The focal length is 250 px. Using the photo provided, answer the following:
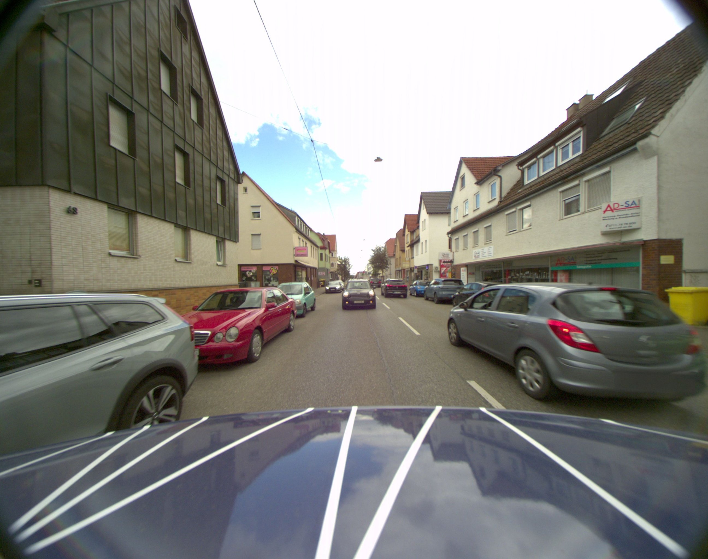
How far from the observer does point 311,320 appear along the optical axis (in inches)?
408

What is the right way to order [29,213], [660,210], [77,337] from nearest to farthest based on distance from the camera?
[77,337] < [29,213] < [660,210]

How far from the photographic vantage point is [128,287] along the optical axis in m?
6.95

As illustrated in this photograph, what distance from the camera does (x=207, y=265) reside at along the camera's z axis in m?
10.6

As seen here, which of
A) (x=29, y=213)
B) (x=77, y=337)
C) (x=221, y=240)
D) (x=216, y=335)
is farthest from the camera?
(x=221, y=240)

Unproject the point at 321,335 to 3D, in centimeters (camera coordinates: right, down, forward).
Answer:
(-103, 162, 755)

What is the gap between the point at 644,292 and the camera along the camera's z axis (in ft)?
26.6

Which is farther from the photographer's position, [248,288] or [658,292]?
[248,288]

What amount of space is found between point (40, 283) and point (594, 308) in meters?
9.30

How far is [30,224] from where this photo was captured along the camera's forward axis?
5.10m

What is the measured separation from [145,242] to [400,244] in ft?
166

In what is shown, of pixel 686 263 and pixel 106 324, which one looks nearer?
pixel 106 324

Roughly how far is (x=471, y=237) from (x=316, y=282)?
2408cm

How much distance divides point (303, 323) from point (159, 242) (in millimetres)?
5457

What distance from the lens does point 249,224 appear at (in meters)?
24.6

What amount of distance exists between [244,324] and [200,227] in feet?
24.3

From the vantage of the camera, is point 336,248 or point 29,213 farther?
point 336,248

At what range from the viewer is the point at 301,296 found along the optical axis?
35.4 ft

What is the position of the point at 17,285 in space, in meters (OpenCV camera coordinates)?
(-6.96, 0.06, 5.13)

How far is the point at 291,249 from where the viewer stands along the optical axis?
2467 cm

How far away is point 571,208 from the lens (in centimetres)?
1121

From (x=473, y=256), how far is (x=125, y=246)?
20672 millimetres

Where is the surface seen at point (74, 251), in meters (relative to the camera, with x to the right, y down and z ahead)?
(-6.39, -0.70, 5.65)
